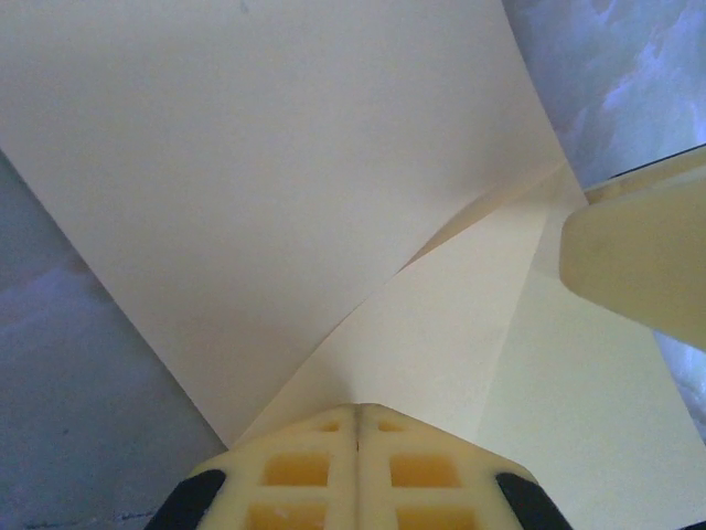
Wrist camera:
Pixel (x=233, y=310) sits 76 millimetres from the camera.
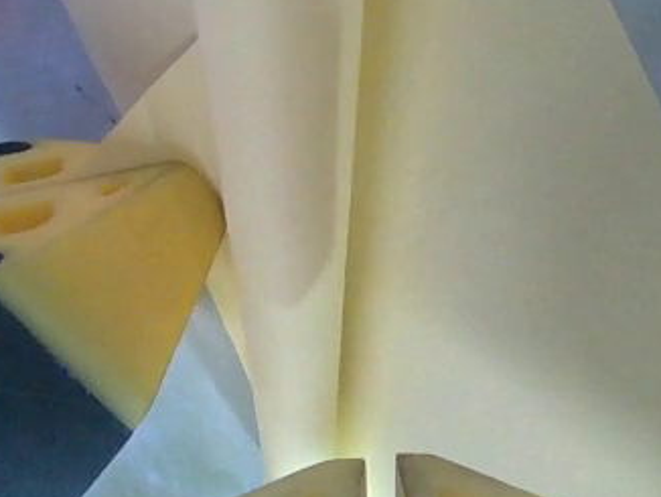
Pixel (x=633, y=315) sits 91 millimetres from the camera.
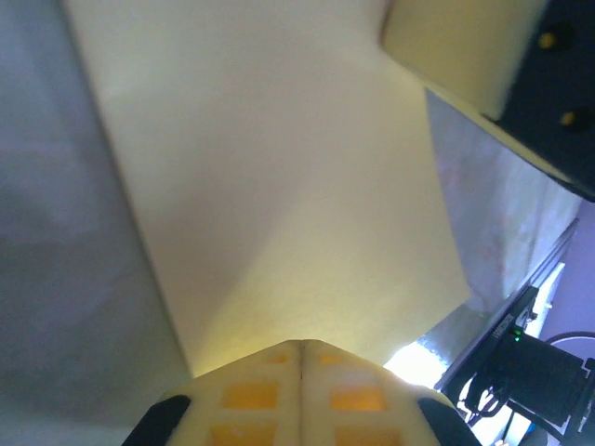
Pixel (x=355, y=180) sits 113 millimetres from the camera.
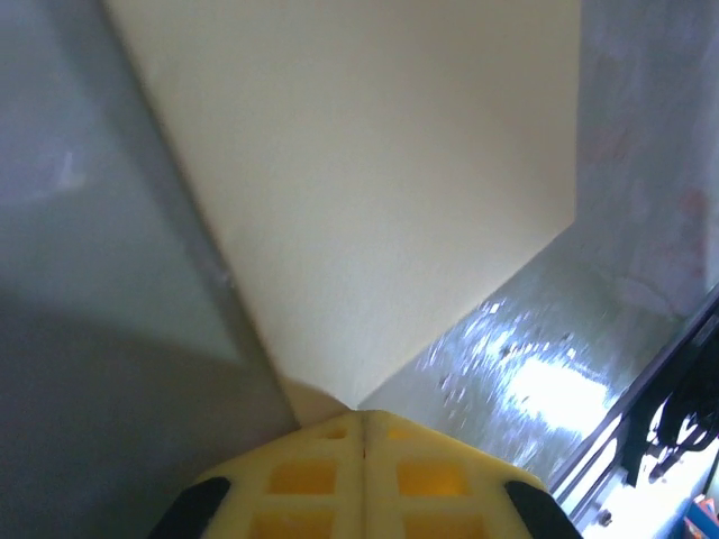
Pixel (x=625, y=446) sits 265 millimetres from the camera.
